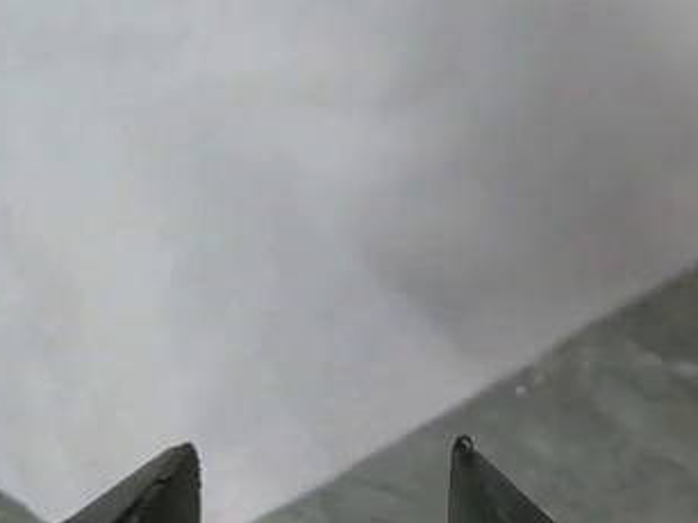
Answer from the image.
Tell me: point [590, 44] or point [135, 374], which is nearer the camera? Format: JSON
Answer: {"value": "point [590, 44]"}
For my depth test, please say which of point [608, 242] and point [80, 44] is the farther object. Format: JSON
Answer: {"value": "point [608, 242]"}
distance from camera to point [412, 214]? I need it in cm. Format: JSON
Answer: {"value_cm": 21}
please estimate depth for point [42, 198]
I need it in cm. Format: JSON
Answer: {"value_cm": 21}
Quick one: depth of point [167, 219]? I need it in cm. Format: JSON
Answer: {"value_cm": 21}
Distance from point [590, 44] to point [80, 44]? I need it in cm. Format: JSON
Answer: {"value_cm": 11}
